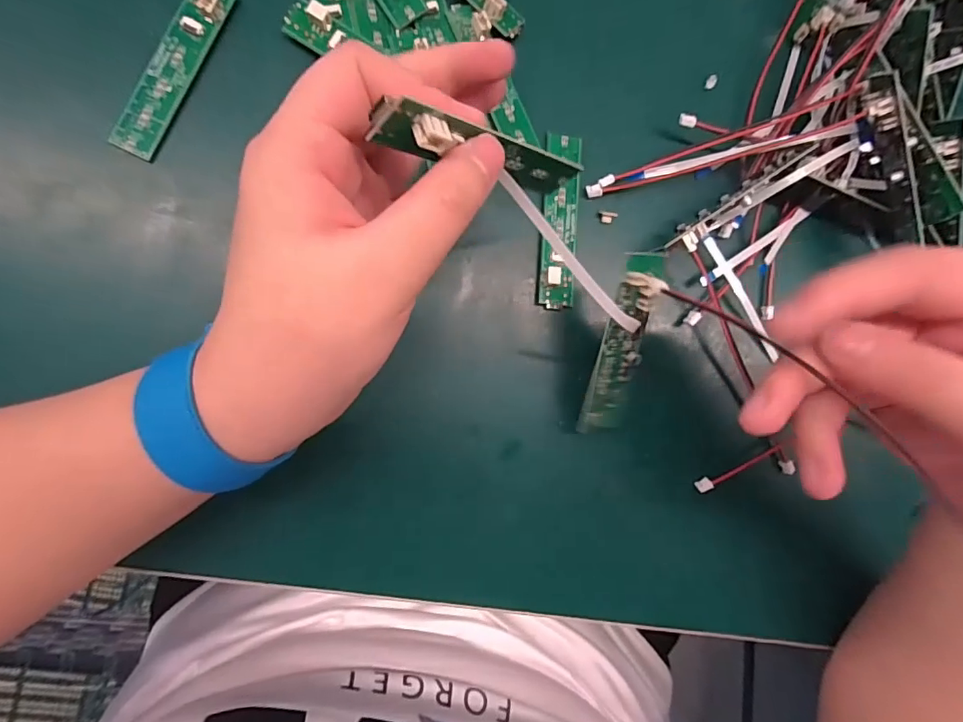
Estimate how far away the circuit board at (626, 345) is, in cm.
21.9
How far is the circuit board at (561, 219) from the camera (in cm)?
24.3
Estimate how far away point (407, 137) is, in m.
0.149
